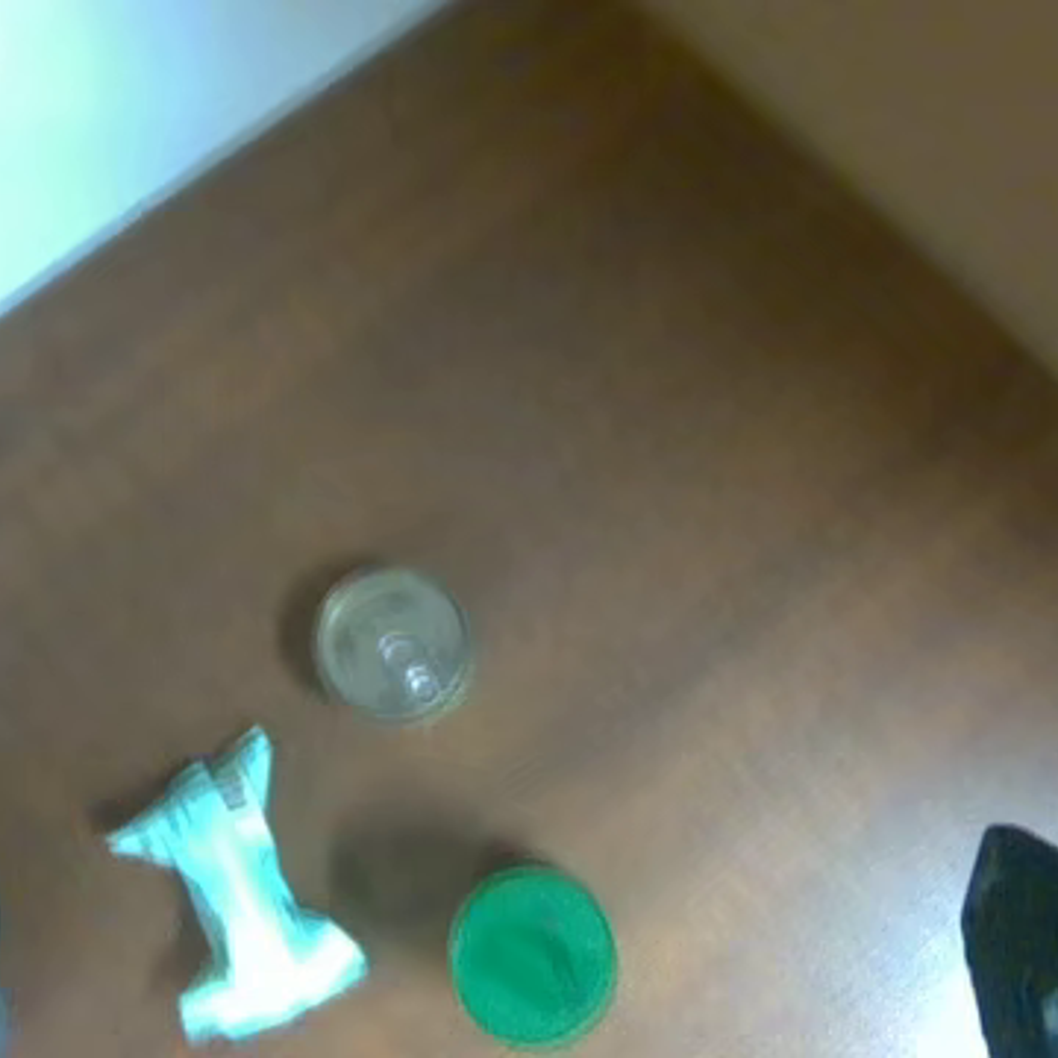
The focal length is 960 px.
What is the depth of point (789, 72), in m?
0.546
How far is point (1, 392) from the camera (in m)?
0.547
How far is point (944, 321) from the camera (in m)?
0.533
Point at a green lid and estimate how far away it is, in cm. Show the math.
Position in the image: (530, 944)
Opposite edges: (451, 956), (615, 956)
Size in the image = 615 - 451 = 164 px
True size: about 6.4 cm
Depth = focal length * true size / size in the image = 960 * 6.4 / 164 = 37.5 cm
